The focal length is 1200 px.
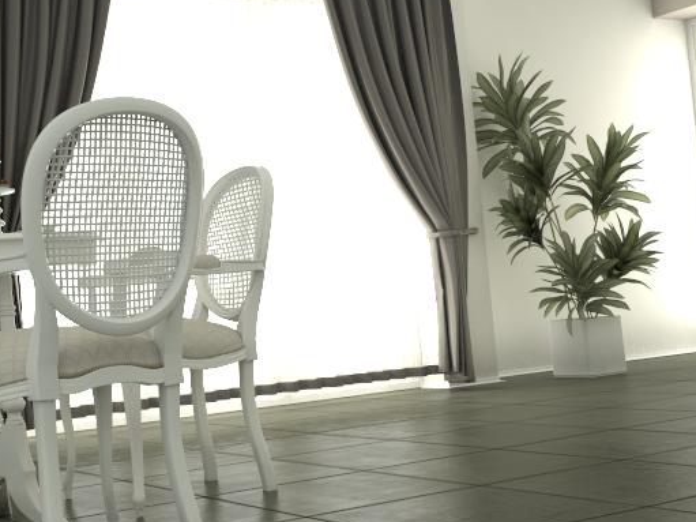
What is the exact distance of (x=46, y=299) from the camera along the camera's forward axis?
99.7 inches

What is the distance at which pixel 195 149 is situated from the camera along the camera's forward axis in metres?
2.76

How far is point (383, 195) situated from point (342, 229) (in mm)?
393

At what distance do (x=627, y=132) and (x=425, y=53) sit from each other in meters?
1.52

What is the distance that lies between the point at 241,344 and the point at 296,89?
11.1ft

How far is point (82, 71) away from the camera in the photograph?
596 centimetres

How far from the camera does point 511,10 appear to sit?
8.48 meters

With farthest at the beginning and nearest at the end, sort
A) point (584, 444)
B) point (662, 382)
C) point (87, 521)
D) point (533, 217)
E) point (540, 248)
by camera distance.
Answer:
1. point (540, 248)
2. point (533, 217)
3. point (662, 382)
4. point (584, 444)
5. point (87, 521)

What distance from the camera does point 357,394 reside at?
7408mm

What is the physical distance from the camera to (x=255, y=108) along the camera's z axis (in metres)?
6.82

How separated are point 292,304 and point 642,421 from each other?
2.35 m

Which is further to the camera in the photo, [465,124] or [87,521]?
[465,124]

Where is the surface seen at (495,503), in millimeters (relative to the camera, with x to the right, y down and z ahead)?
(391, 652, 3318)

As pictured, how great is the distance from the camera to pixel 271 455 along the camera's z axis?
4700 millimetres

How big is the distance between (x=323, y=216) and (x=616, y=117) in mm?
2994

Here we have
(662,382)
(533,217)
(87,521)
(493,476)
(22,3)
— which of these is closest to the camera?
(87,521)

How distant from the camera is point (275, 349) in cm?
681

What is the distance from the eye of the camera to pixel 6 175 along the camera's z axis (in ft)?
18.6

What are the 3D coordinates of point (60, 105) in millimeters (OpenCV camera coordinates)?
(-1459, -791, 5993)

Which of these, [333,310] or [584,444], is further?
[333,310]

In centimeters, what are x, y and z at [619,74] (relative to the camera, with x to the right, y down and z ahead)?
(196, -136, 903)

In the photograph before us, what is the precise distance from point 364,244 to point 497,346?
5.03 feet

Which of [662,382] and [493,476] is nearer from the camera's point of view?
[493,476]
